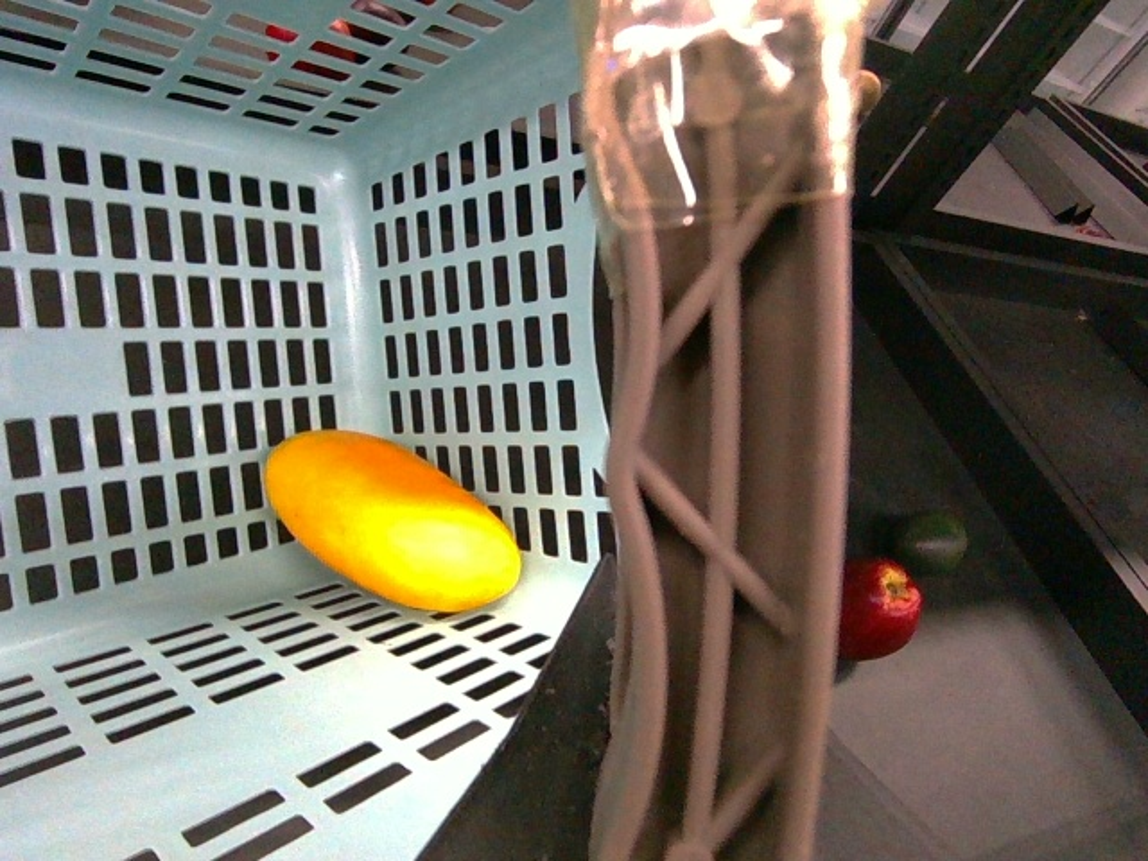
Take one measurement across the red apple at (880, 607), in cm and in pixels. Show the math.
Real span ~ 7.9 cm
Edge pixels: (877, 658), (884, 559)
Span in the image = sqrt((884 - 877)**2 + (658 - 559)**2) = 99 px
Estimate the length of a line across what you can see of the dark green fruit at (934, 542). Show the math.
Real span ~ 7.0 cm
Edge pixels: (891, 546), (968, 540)
Span in the image = sqrt((968 - 891)**2 + (546 - 540)**2) = 77 px
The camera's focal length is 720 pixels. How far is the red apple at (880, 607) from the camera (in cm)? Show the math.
Distance from the camera = focal length * real span / span in the image = 720 * 7.9 / 99 = 57.5 cm
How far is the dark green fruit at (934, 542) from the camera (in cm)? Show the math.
Distance from the camera = focal length * real span / span in the image = 720 * 7.0 / 77 = 65.5 cm
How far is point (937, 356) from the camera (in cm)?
94.1
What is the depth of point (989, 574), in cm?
75.3
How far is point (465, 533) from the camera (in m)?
0.293
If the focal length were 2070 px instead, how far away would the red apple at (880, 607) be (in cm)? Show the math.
Distance from the camera = focal length * real span / span in the image = 2070 * 7.9 / 99 = 165.2 cm
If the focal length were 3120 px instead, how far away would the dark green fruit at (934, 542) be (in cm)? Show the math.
Distance from the camera = focal length * real span / span in the image = 3120 * 7.0 / 77 = 283.6 cm
